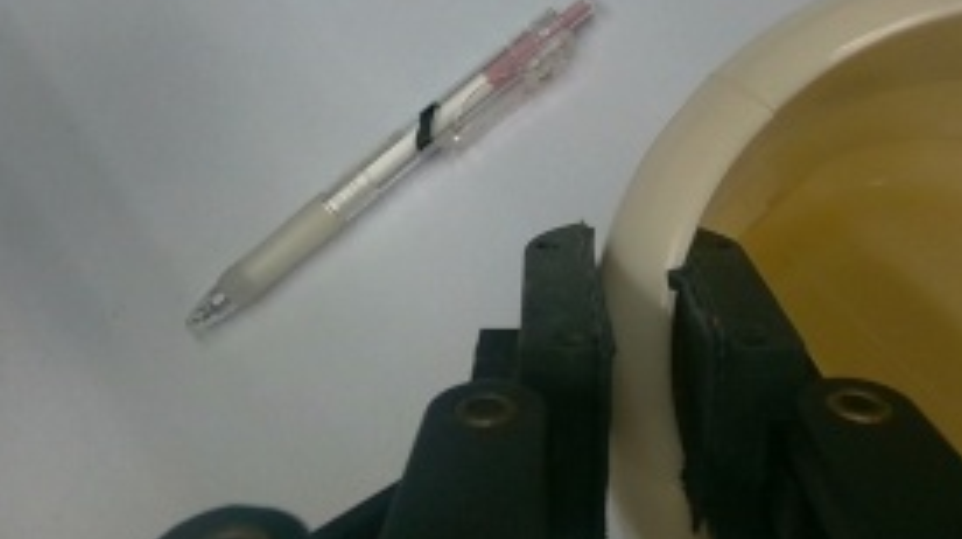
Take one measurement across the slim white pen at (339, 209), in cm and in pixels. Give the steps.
Actual size ≈ 14.9 cm
Opposite edges: (190, 328), (594, 9)
Apparent size = √((594 - 190)² + (328 - 9)²) = 515 px
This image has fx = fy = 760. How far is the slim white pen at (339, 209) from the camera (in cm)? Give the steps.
Depth = focal length · actual size / apparent size = 760 · 14.9 / 515 = 22.0 cm
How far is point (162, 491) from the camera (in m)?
0.21
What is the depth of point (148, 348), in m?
0.23
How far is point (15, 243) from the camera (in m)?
0.24
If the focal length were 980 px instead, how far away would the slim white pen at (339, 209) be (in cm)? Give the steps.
Depth = focal length · actual size / apparent size = 980 · 14.9 / 515 = 28.4 cm
